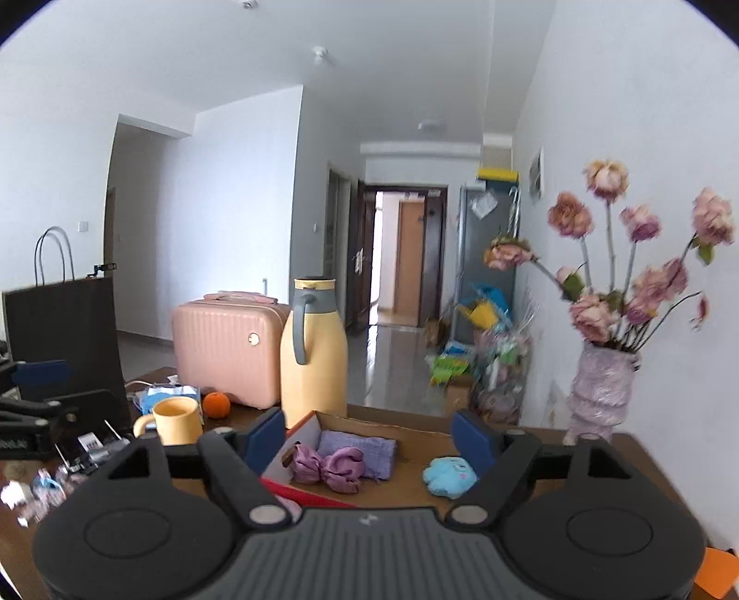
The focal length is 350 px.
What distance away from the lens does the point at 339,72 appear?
2.361 meters

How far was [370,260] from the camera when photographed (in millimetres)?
4874

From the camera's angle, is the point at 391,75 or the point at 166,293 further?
the point at 166,293

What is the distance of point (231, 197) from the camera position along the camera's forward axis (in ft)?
9.784

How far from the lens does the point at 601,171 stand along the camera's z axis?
0.392m

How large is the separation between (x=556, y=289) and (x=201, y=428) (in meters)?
1.742

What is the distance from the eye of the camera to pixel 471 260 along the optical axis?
3060 mm

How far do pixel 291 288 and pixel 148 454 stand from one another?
3.082m

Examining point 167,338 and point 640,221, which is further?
point 167,338

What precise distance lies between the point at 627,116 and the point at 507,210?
2247 mm

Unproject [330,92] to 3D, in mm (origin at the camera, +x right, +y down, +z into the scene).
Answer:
(-387, -2353, 2765)

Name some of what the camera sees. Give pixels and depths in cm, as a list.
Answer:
- dark wood table (642, 462): 54.0 cm
- cardboard box (418, 441): 59.3 cm

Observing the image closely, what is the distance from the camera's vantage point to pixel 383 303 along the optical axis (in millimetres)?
5342

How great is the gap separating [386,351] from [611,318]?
3608 millimetres

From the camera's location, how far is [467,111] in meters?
2.952

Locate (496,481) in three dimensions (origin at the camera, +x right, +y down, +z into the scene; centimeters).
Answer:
(3.0, 3.5, 7.2)

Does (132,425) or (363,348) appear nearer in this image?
(132,425)

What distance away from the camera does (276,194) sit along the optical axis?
9.405 feet
